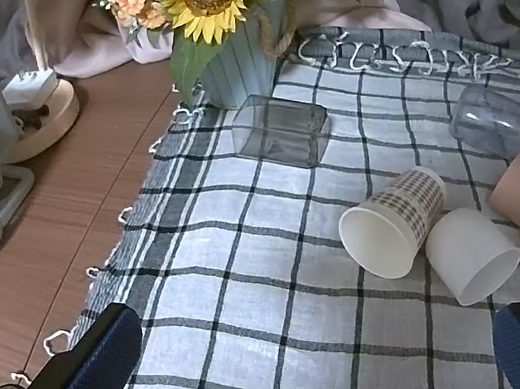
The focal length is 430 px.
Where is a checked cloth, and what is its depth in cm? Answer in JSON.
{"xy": [293, 373], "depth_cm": 31.1}
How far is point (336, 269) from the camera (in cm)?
38.1
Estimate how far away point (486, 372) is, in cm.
30.4
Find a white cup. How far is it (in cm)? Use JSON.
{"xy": [473, 255], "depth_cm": 31.7}
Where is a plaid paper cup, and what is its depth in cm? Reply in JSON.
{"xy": [392, 221], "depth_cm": 33.3}
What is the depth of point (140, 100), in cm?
58.9
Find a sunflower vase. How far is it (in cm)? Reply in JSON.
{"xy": [238, 59], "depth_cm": 49.0}
